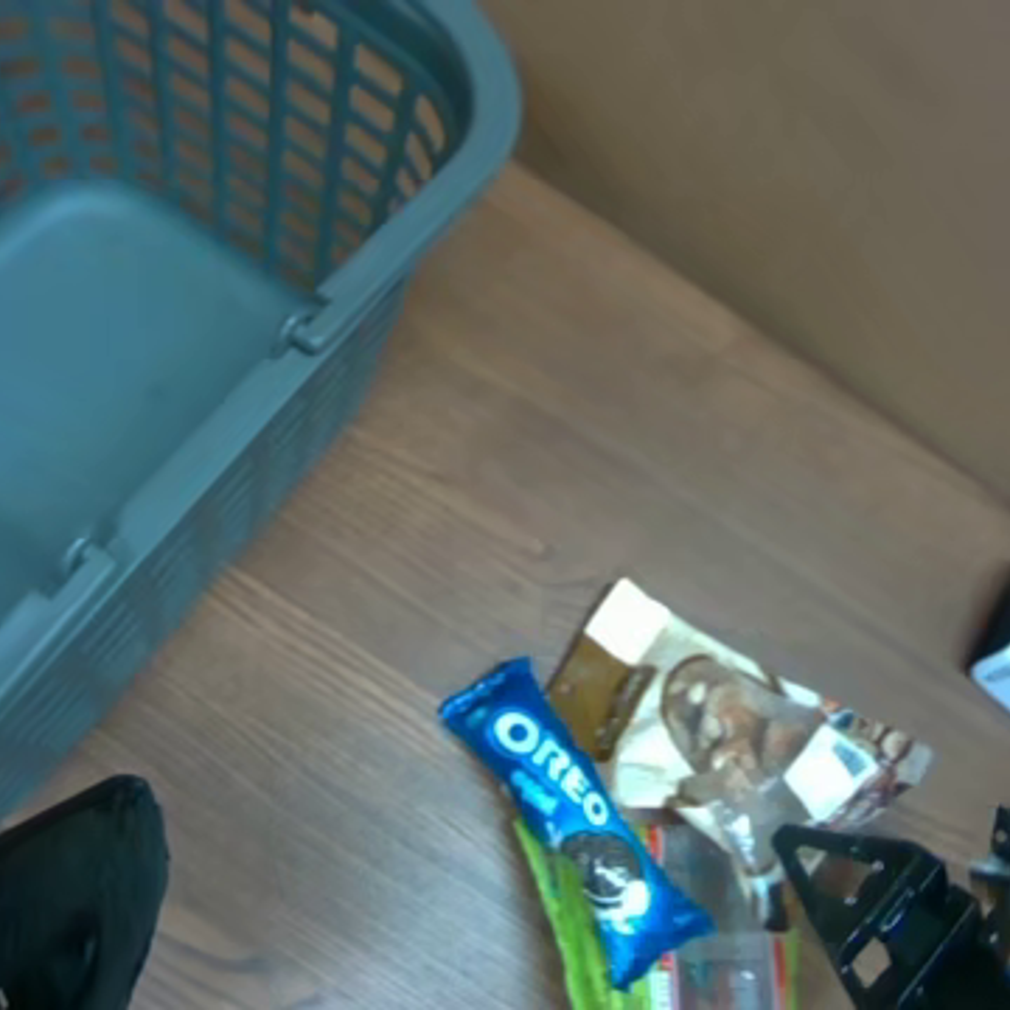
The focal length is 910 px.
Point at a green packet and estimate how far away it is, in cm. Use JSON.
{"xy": [725, 972], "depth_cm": 52.0}
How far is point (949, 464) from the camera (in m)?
0.74
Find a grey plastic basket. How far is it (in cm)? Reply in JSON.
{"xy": [57, 186], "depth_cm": 54.3}
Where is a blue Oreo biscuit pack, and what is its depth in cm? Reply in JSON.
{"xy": [500, 716], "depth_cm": 52.7}
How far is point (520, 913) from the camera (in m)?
0.52
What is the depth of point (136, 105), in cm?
50.3
